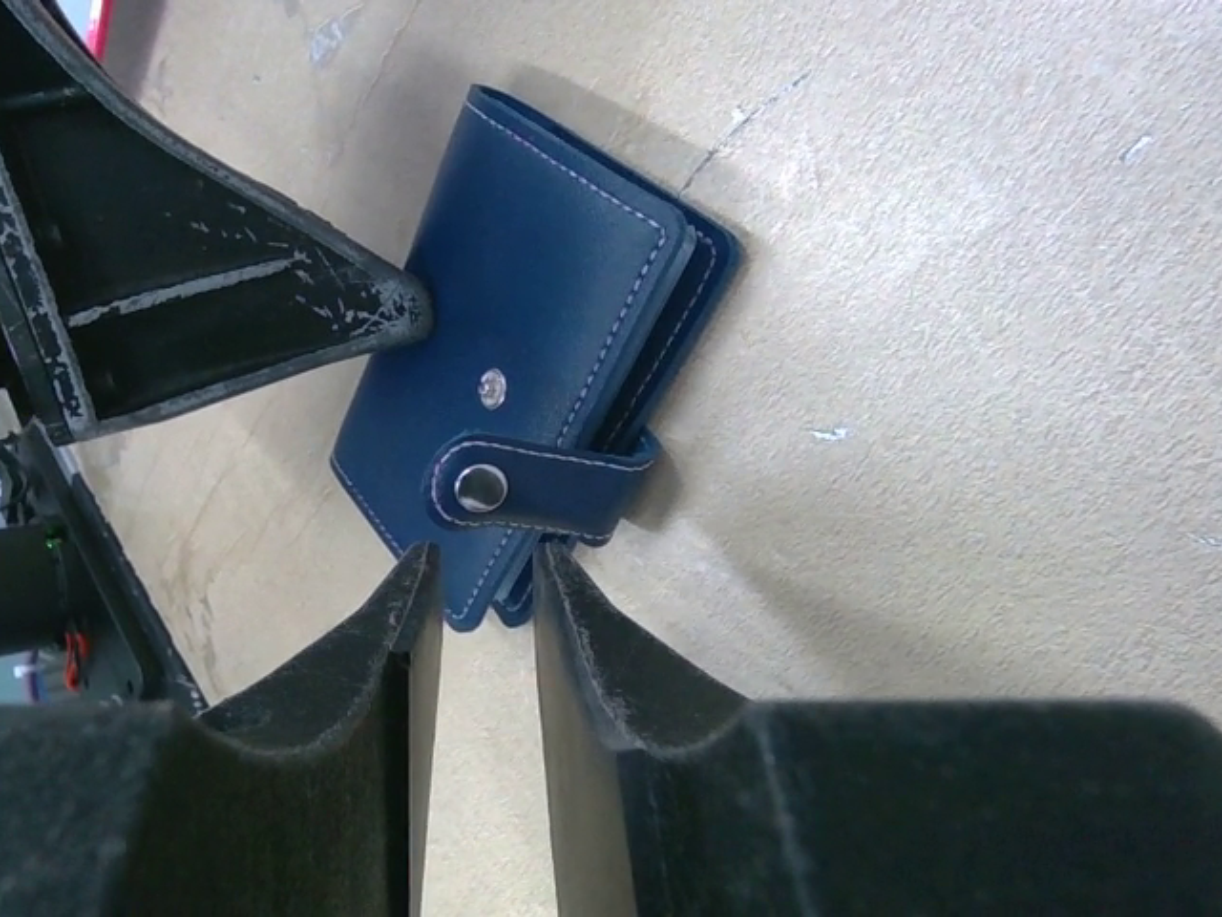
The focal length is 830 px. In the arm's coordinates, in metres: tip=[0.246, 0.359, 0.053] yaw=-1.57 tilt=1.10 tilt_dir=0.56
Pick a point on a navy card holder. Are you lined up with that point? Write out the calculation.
Navy card holder: at (493, 449)
Where the gripper would land if it went straight down: (629, 537)
Error right in the image ≈ -0.002 m
Error up in the image ≈ 0.020 m
Image right, in the arm's axes = (cos(yaw), sin(yaw)) = (cos(-1.57), sin(-1.57)) = (0.001, -1.000)
Image up, in the arm's axes = (-sin(yaw), cos(yaw)) = (1.000, 0.001)
Move = error right * image right + error up * image up = -0.002 * (0.001, -1.000) + 0.020 * (1.000, 0.001) = (0.020, 0.002) m
Target = tip + move = (0.246, 0.359) + (0.020, 0.002) = (0.266, 0.361) m
Distance to move = sqrt(0.020^2 + 0.002^2) = 0.02010 m
Lined up (within 0.02 m)? 0.02010 >= 0.02, so no
